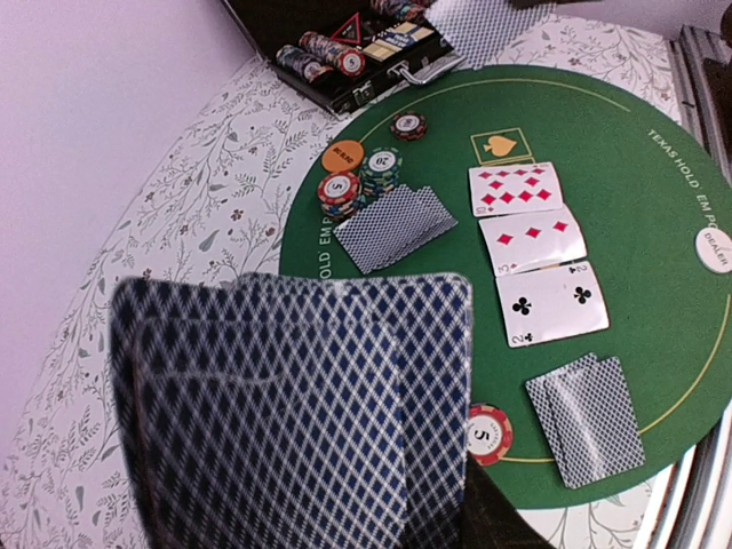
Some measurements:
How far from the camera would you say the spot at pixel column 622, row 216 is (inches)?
11.8 in.
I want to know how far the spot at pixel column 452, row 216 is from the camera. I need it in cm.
35.0 cm.
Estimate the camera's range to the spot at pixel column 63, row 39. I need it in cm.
34.4 cm.
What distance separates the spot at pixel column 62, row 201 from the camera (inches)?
16.6 in.
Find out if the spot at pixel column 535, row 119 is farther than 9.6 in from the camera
Yep.
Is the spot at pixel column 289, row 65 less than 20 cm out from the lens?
Nope.
